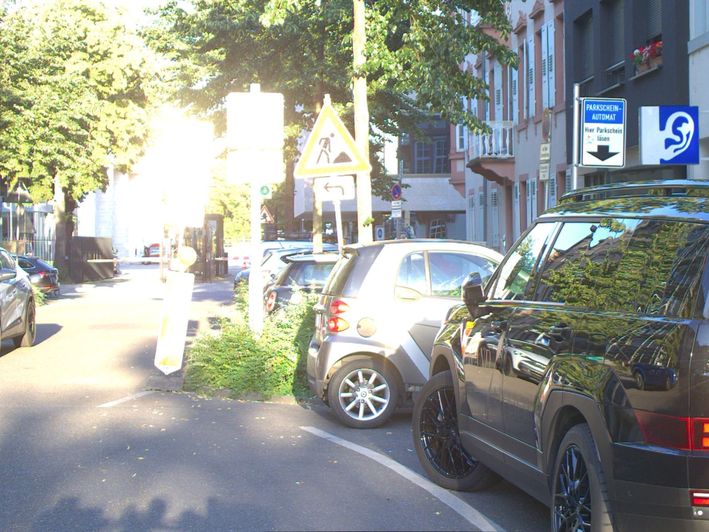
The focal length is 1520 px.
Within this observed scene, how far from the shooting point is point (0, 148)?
137 ft

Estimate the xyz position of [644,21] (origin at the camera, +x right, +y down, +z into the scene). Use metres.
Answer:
(4.92, -4.12, 25.69)

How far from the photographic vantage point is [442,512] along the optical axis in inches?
336

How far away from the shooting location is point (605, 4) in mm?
28804

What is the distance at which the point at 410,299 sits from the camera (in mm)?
12431

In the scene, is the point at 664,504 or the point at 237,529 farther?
the point at 237,529

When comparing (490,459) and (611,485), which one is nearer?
(611,485)

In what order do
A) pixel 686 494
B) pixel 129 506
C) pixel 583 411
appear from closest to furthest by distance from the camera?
pixel 686 494 < pixel 583 411 < pixel 129 506

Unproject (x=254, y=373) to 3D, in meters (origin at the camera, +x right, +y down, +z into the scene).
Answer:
(-1.02, 1.08, 15.45)

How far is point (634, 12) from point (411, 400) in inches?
656

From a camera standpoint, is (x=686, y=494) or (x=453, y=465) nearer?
(x=686, y=494)

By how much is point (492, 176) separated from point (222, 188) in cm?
3058

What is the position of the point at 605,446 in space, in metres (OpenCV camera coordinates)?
(1.04, 0.74, 6.26)

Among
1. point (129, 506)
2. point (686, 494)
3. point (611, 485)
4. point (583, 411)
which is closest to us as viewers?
point (686, 494)

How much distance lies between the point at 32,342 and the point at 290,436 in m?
14.4

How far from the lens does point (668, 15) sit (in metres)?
25.0

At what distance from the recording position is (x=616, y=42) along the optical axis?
2797cm

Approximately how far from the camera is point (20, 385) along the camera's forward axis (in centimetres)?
1711

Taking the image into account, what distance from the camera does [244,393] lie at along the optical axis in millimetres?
15464

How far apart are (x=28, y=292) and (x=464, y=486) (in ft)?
47.0

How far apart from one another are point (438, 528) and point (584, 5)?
24.0 metres

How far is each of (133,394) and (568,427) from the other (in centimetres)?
979

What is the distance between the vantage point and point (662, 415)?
5.63m
